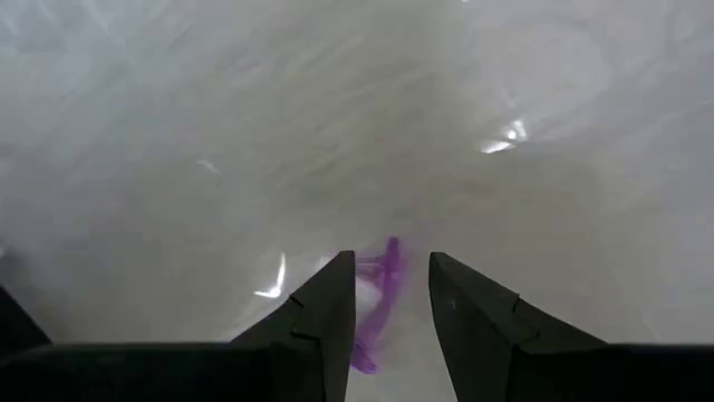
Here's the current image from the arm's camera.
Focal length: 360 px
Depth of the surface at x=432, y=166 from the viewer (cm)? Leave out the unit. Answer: 11.6
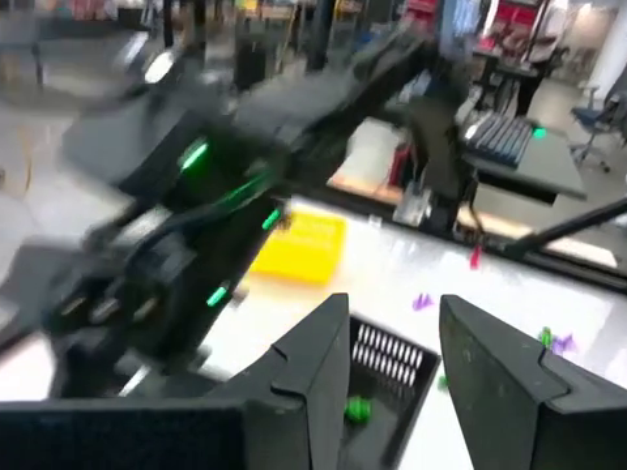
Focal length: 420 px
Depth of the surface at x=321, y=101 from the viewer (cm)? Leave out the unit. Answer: 29.9
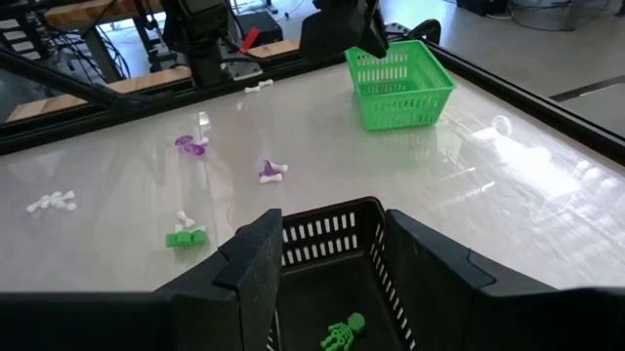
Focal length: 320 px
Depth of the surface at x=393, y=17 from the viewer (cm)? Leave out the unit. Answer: 328.8
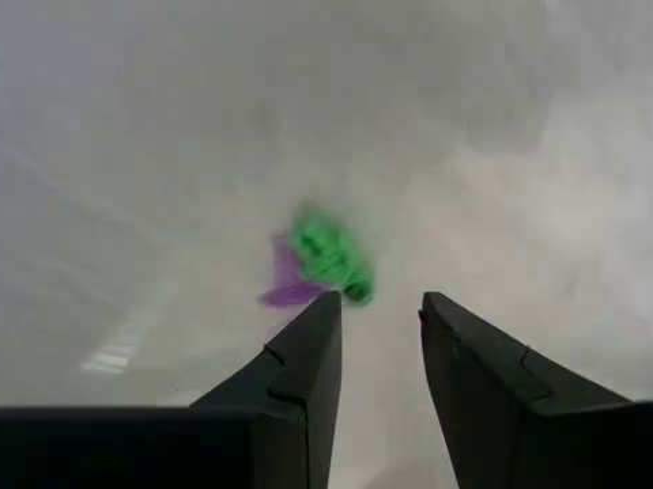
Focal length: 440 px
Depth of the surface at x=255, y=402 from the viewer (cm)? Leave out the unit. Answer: 5.9
